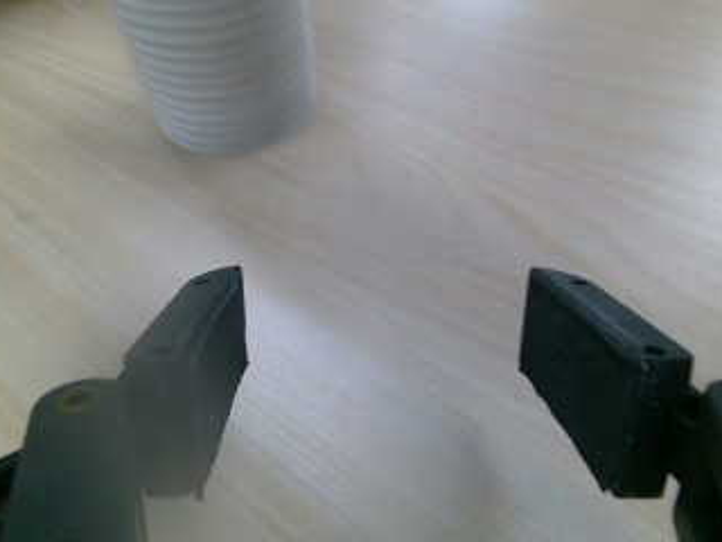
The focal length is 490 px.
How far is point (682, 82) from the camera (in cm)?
21.7
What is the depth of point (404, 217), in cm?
17.7
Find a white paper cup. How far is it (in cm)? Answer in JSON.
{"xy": [222, 50], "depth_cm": 16.5}
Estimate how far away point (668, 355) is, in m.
0.067
